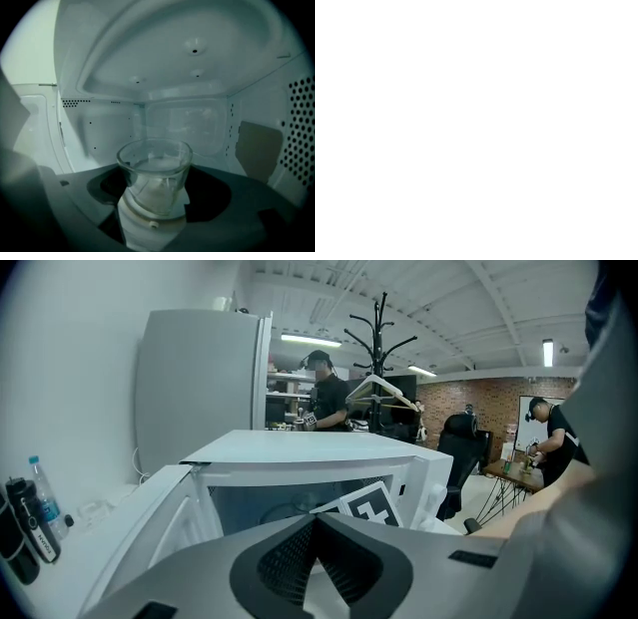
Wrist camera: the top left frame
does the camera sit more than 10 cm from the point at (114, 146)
Yes
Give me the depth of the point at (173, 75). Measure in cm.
The point at (173, 75) sits about 13.8 cm away.
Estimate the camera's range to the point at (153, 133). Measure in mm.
The depth is 344 mm.
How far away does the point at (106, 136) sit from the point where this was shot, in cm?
Estimated at 18.8 cm.
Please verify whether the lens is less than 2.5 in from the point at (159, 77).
No
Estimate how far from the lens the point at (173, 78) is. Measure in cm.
About 15.1 cm from the camera.
